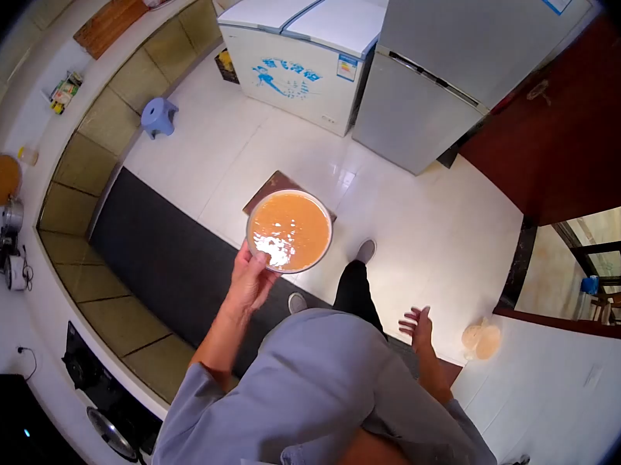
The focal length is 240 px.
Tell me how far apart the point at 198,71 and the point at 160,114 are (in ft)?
1.896

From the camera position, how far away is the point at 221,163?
168.9 cm

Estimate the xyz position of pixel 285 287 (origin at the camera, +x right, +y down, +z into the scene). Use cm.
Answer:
(-15.9, 35.4, 151.1)

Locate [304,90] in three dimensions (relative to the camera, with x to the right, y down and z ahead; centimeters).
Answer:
(-3.8, -87.2, 127.8)

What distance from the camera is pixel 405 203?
60.25 inches

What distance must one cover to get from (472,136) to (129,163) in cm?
282.8

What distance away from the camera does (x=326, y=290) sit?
56.67 inches

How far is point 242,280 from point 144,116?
197.2 centimetres

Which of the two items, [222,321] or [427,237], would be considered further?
[427,237]

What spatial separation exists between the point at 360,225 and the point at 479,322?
45.93 inches

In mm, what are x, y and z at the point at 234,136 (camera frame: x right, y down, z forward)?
(-598, -747, 1689)

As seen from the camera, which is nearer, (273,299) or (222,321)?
(222,321)

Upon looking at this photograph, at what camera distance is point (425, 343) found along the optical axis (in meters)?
0.545

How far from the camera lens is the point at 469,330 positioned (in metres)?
1.374

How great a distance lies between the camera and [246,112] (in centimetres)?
167.8

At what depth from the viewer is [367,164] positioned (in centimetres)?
157.1

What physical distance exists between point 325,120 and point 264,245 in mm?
1325

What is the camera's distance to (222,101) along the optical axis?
1684mm

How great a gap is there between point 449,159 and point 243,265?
1.722 metres

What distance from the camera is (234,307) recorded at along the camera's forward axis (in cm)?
38.2
